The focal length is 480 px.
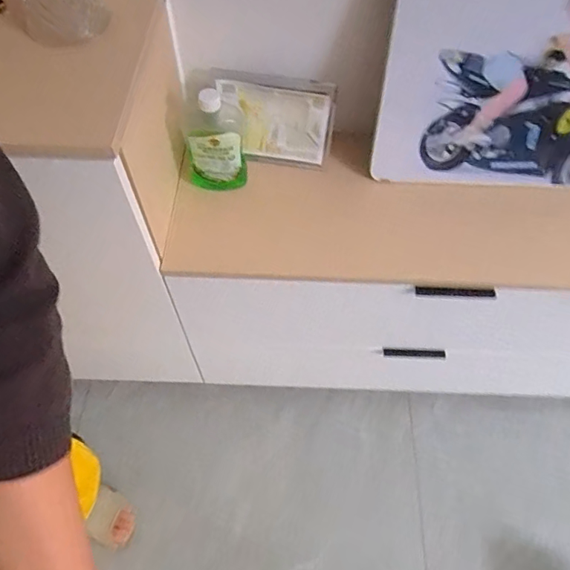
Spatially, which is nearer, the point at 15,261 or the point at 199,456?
the point at 15,261

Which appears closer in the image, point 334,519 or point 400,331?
point 400,331

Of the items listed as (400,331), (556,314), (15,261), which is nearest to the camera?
(15,261)

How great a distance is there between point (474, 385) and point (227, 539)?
2.114 feet

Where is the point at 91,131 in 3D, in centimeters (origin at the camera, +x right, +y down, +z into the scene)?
(-20.7, -16.6, 50.5)

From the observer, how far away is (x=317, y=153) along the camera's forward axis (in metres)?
0.77

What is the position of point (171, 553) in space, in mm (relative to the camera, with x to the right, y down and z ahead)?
(-244, 571, 1087)

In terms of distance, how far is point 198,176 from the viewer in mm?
746

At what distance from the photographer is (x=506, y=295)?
762 mm

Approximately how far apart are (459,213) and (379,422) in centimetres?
61.1

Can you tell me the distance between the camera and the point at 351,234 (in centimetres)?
80.9

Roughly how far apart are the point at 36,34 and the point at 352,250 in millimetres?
547

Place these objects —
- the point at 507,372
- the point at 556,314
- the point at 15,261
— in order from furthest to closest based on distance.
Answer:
the point at 507,372
the point at 556,314
the point at 15,261

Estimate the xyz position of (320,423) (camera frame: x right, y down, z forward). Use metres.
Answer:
(0.088, 0.334, 1.215)

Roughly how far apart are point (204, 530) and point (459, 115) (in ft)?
3.29

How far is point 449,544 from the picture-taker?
1137 millimetres

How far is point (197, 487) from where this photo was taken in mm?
1165

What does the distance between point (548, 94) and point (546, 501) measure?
940 mm

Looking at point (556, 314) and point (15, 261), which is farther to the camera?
point (556, 314)

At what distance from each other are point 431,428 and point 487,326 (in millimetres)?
441

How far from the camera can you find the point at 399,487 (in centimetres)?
116.6

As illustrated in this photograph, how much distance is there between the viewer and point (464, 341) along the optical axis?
2.881 feet

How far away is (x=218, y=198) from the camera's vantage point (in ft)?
2.54
